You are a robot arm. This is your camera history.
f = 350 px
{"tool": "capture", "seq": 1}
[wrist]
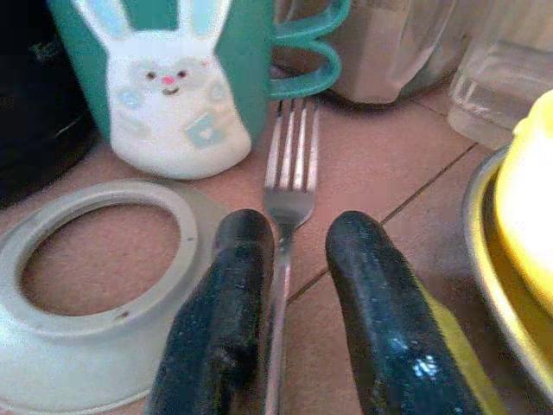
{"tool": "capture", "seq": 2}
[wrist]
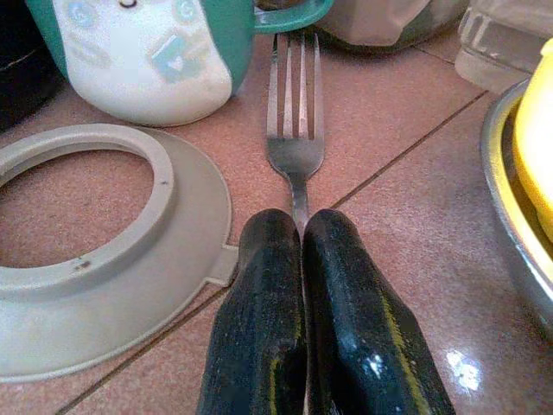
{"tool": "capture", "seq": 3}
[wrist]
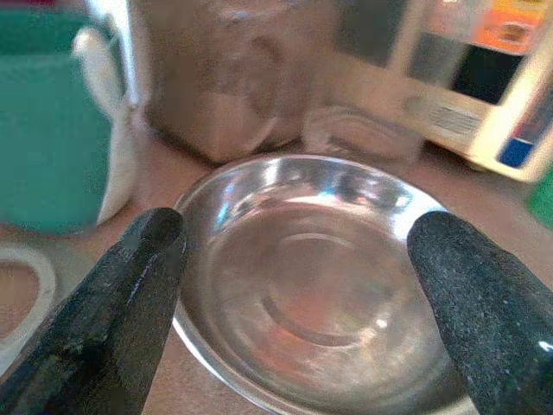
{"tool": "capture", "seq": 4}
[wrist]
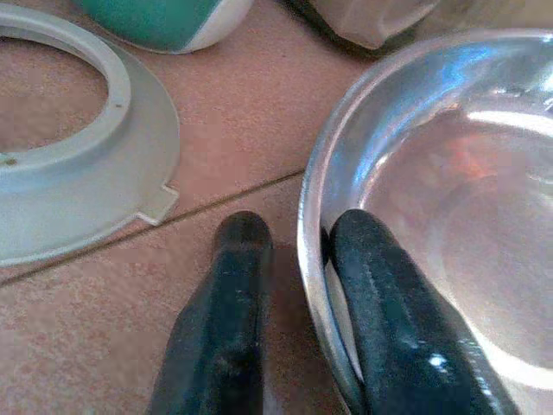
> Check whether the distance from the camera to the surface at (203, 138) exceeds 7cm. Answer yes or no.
Yes
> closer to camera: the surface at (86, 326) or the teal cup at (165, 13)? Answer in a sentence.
Of the surface at (86, 326) and the teal cup at (165, 13), nearest the camera position is the surface at (86, 326).
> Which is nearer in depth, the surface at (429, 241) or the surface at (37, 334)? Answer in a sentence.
In the depth comparison of the surface at (429, 241) and the surface at (37, 334), the closer one is the surface at (37, 334).
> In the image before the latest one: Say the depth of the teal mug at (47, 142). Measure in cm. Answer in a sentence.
The teal mug at (47, 142) is at a depth of 14.0cm.
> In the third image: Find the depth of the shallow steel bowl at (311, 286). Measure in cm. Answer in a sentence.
In camera coordinates, the shallow steel bowl at (311, 286) has a depth of 18.5cm.
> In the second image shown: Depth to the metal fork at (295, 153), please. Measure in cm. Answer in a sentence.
Looking through the camera, the metal fork at (295, 153) is about 14.3cm away.
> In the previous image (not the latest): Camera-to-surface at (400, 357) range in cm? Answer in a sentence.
The z-distance from the camera to the surface at (400, 357) is 16.0cm.
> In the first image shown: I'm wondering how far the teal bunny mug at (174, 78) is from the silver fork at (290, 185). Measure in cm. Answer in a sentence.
As the crow flies, the silver fork at (290, 185) to the teal bunny mug at (174, 78) is 7.3cm.
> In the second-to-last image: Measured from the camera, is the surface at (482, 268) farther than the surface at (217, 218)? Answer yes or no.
No
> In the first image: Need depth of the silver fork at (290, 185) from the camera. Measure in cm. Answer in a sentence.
The silver fork at (290, 185) appears at a camera distance of 16.5cm.
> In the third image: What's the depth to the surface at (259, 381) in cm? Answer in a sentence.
From where the picture was taken, the surface at (259, 381) is about 14.4cm away.
